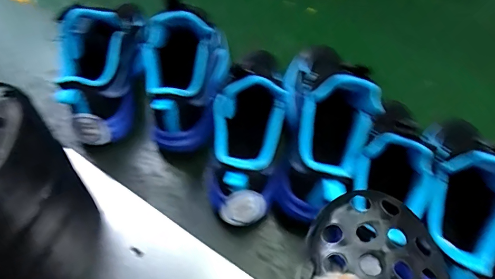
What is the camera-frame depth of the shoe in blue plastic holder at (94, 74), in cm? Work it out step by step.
Edges: (102, 8), (94, 145)
True size across the line of sight ~ 17.5 cm
Size in the image = sqrt((102 - 94)**2 + (145 - 8)**2) = 137 px
Focal length ~ 390 px
Distance from the camera = focal length * true size / size in the image = 390 * 17.5 / 137 = 49.8 cm
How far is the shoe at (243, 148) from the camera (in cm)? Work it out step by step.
Edges: (254, 51), (240, 226)
True size across the line of sight ~ 19.0 cm
Size in the image = sqrt((254 - 240)**2 + (226 - 51)**2) = 176 px
Distance from the camera = focal length * true size / size in the image = 390 * 19.0 / 176 = 42.1 cm
